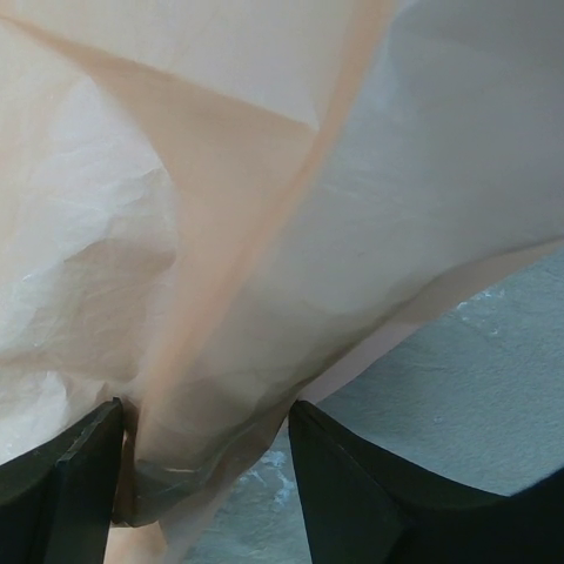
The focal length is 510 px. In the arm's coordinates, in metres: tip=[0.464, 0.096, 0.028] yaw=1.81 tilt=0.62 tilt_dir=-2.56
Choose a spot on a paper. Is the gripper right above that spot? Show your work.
Paper: pixel (53, 214)
Going straight down, the gripper lands at: (205, 413)
Offset right in the picture ≈ -0.050 m
Offset up in the picture ≈ 0.057 m
Picture right, in the arm's axes = (cos(yaw), sin(yaw)) = (cos(1.81), sin(1.81)) = (-0.237, 0.972)
Picture up, in the arm's axes = (-sin(yaw), cos(yaw)) = (-0.972, -0.237)
Move = offset right × picture right + offset up × picture up = -0.050 × (-0.237, 0.972) + 0.057 × (-0.972, -0.237) = (-0.044, -0.062) m
New position = tip + move = (0.464, 0.096) + (-0.044, -0.062) = (0.420, 0.034) m
Distance to move = √((-0.044)² + (-0.062)²) = 0.076 m
Lined up (within 0.02 m)? 0.076 ≥ 0.02, so no
